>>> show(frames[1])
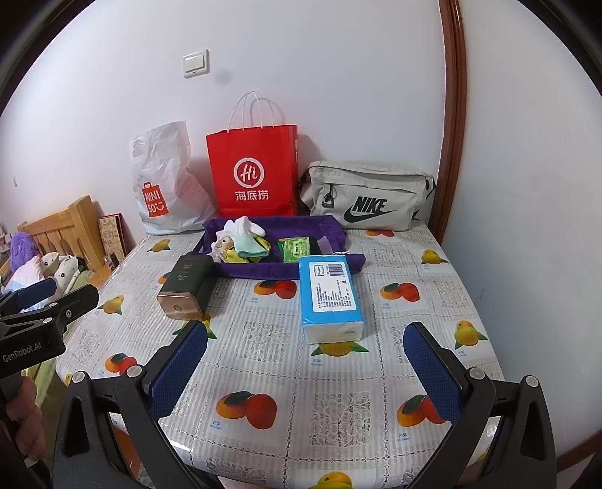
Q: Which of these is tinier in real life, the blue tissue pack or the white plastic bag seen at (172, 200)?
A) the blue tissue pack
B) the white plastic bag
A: A
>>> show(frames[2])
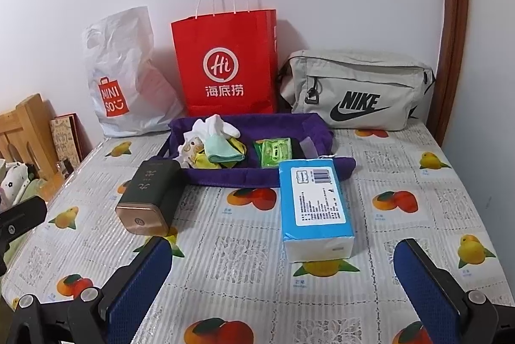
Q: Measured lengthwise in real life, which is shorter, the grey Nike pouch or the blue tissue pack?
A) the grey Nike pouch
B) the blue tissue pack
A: B
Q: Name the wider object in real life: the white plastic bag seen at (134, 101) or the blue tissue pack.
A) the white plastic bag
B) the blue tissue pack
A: A
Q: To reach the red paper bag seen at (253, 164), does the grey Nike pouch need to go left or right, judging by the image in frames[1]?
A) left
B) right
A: A
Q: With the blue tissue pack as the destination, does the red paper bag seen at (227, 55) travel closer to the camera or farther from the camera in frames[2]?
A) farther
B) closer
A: B
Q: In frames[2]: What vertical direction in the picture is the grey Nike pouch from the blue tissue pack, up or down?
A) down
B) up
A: B
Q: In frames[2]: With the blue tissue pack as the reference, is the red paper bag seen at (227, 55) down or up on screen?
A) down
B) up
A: B
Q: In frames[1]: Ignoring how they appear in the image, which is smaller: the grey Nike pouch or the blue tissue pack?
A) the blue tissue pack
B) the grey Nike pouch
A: A
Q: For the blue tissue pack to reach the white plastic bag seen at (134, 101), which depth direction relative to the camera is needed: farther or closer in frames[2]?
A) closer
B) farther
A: B
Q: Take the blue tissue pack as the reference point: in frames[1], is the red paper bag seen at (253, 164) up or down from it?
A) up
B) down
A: A
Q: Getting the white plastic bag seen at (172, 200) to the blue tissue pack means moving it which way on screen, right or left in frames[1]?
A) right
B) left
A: A
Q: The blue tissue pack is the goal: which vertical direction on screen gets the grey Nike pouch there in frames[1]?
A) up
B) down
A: B
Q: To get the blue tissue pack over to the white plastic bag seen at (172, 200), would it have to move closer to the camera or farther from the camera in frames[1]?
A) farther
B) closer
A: A
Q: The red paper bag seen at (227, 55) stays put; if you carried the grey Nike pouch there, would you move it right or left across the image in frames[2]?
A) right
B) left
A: B
